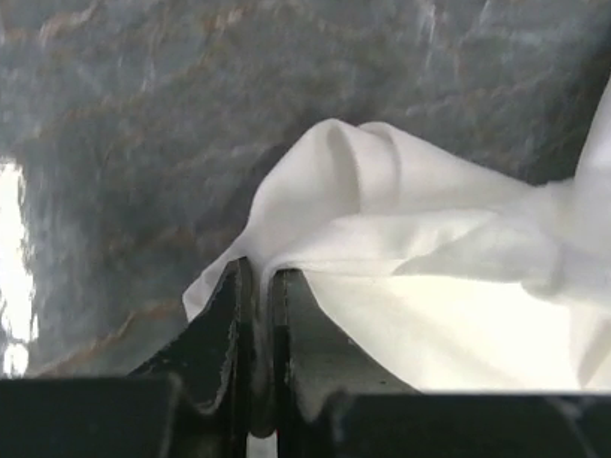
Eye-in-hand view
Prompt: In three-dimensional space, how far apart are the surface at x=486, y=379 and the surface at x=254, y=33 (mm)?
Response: 113mm.

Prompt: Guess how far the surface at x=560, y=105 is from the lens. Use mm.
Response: 177mm.

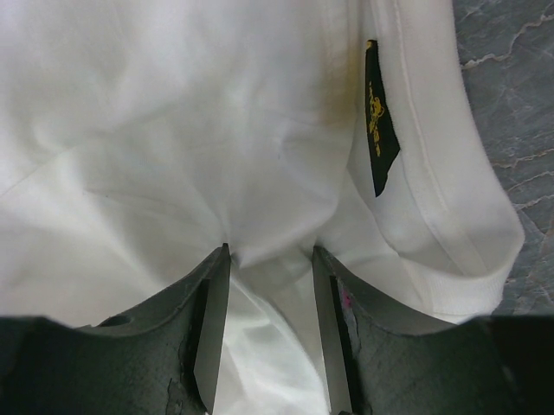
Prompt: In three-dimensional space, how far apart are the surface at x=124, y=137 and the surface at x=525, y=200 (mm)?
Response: 158mm.

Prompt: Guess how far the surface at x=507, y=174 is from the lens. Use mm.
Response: 129mm.

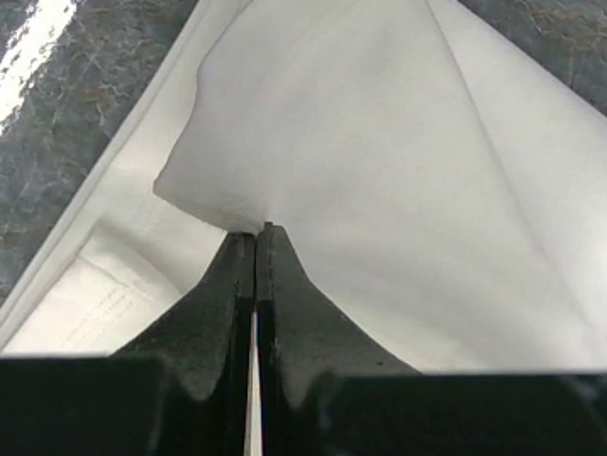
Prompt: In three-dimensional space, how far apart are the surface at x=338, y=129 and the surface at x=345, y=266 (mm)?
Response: 44mm.

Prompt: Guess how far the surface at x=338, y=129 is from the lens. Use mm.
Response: 194mm.

